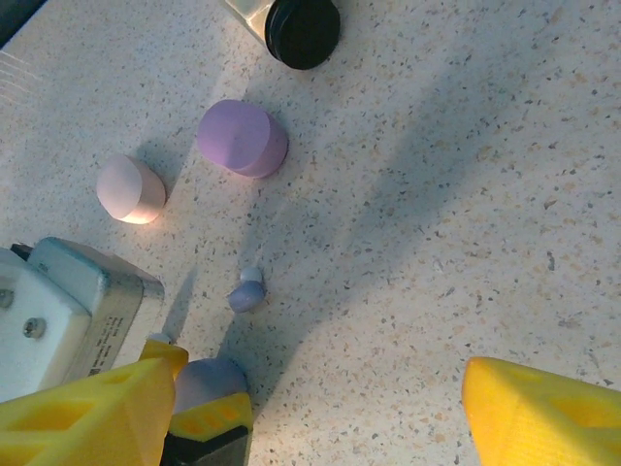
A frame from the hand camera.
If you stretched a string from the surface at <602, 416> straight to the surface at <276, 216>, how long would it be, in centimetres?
18.2cm
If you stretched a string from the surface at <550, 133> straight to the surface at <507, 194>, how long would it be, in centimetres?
3.1cm
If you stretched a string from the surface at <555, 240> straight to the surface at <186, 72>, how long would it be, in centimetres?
27.5cm
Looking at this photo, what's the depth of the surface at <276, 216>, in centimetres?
22.8cm
